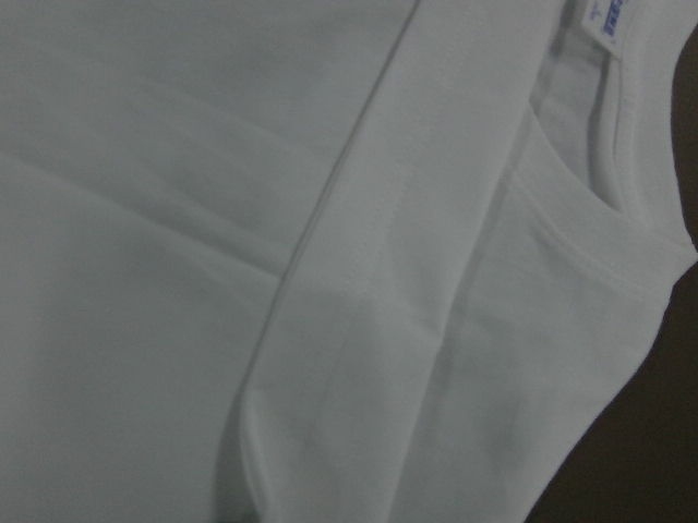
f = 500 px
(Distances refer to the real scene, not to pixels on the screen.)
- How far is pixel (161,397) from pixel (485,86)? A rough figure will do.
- 6 in
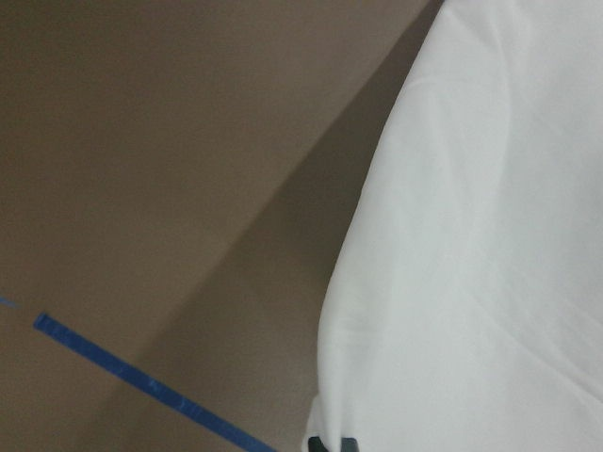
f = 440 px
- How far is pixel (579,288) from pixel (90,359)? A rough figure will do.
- 12 in
